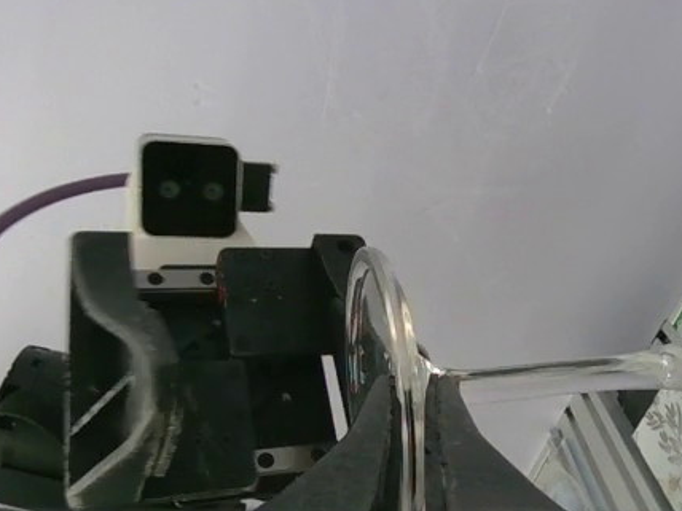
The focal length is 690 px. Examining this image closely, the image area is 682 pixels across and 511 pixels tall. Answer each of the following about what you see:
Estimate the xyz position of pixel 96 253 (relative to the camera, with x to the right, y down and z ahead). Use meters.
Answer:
(-0.085, 0.000, 0.255)

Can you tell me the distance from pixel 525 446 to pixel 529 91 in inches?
14.20

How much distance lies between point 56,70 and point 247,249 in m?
0.323

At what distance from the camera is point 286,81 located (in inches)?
21.15

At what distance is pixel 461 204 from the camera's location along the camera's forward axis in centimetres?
57.5

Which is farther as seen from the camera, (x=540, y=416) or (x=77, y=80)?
(x=540, y=416)

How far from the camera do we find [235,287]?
281 mm

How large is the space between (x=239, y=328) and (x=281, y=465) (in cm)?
5.5

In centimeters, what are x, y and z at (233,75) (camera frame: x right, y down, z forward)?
(-7.8, -13.3, 53.6)

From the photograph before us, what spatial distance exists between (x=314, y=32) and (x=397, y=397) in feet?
1.440

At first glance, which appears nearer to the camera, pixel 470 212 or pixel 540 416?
pixel 470 212

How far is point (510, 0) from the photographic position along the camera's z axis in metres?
0.507

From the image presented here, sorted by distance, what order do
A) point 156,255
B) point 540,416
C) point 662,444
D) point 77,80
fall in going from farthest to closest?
point 540,416, point 77,80, point 662,444, point 156,255

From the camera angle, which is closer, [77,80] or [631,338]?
[77,80]

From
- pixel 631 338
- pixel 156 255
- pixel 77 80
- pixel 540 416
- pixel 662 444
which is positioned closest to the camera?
pixel 156 255

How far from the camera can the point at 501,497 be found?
79 mm

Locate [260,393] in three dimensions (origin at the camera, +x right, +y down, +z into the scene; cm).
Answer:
(-3.0, 5.3, 26.4)

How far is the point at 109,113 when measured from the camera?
0.549m

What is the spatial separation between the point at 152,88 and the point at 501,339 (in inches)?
14.33

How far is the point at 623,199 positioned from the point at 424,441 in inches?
20.75

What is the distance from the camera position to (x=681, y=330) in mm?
539

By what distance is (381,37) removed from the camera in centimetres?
52.1

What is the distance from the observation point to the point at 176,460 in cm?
23.1
